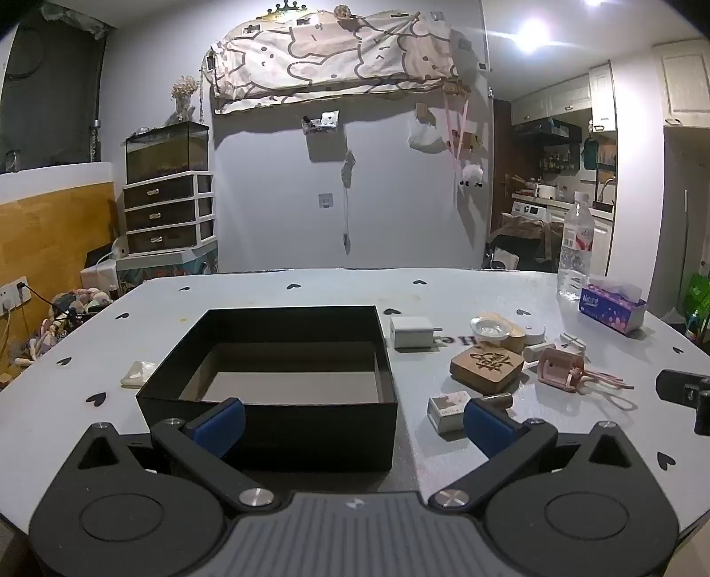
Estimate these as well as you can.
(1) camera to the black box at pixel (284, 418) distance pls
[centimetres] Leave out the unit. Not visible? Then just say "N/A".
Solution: 21.5
